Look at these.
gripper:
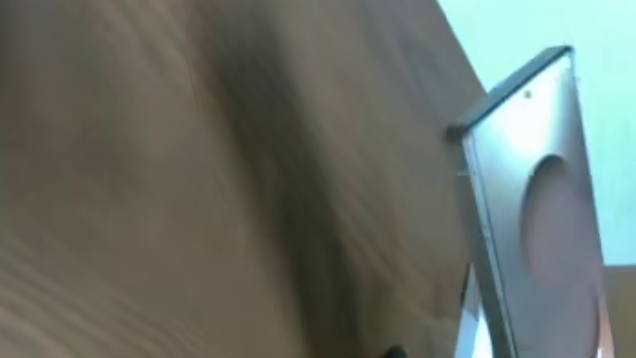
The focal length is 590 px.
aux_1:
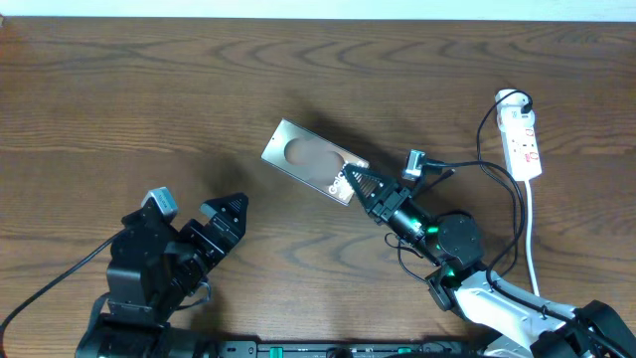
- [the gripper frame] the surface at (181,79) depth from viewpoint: 384 mm
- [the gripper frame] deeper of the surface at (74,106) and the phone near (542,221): the surface at (74,106)
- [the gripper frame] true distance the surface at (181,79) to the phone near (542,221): 255 mm
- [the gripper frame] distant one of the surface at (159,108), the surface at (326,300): the surface at (326,300)
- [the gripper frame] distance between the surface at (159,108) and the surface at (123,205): 66 mm
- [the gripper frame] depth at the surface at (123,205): 339 mm
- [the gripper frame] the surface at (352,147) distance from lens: 533 mm
